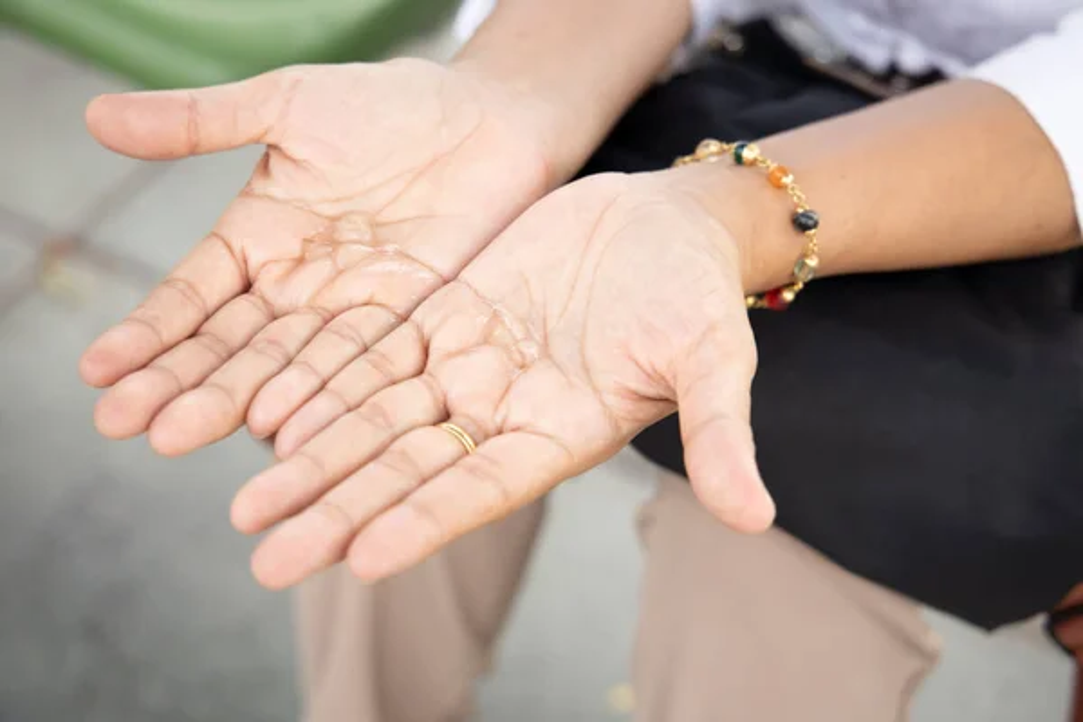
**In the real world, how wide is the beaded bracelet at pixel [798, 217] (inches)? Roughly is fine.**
To grasp the beaded bracelet at pixel [798, 217], the gripper must open about 2 in.

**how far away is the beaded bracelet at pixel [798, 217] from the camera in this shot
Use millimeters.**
The range from the camera to the beaded bracelet at pixel [798, 217] is 536 mm.

